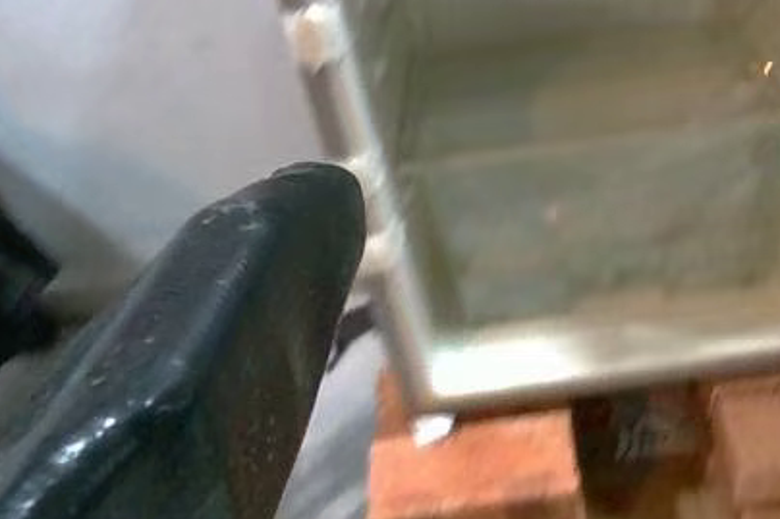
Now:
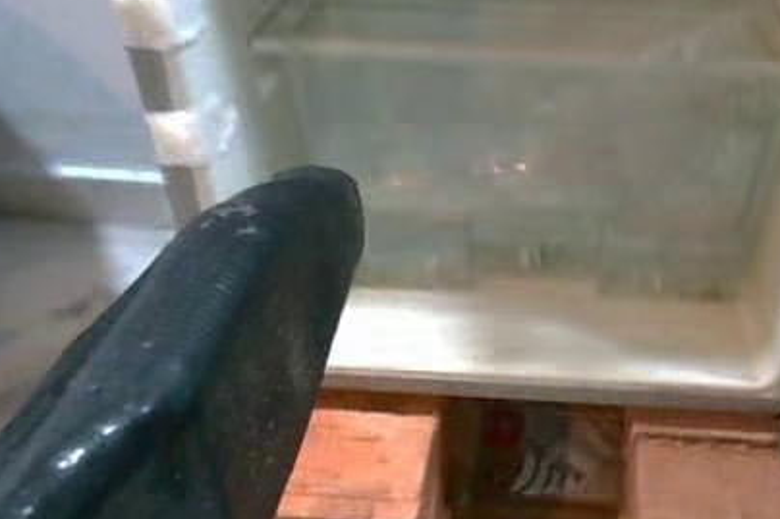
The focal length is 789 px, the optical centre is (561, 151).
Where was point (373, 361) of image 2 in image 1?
[513, 381]
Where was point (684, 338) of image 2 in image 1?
[738, 318]
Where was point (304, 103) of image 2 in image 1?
[436, 203]
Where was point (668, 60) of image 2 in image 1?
[701, 127]
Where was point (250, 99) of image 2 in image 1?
[405, 211]
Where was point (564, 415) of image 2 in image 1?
[638, 391]
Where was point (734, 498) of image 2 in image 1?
out of view
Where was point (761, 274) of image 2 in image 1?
out of view
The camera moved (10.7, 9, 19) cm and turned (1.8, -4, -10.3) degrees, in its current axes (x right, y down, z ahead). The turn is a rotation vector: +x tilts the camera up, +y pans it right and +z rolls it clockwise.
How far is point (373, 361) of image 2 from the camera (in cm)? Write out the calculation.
In image 1: (513, 381)
Lens distortion: small
Without the rotation = (513, 381) rotated by (-1.8, 4, 10.3) degrees = (525, 400)
Disparity in x = 525 − 373 = 152 px
Pixels from centre = 525 − 561 = -36 px
Depth = (focal length × move right − pixels from centre × move ahead) / disparity = (789 × 10.7 − (-36) × 19) / 152 = (8442.3 − (-684)) / 152 = 9126.3 / 152 = 60.0 cm
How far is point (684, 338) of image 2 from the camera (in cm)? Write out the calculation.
In image 1: (738, 318)
Lens distortion: small
Without the rotation = (738, 318) rotated by (-1.8, 4, 10.3) degrees = (762, 382)
Disparity in x = 762 − 684 = 78 px
Pixels from centre = 762 − 561 = 201 px
Depth = (focal length × move right − pixels from centre × move ahead) / disparity = (789 × 10.7 − 201 × 19) / 78 = (8442.3 − 3819) / 78 = 4623.3 / 78 = 59.3 cm
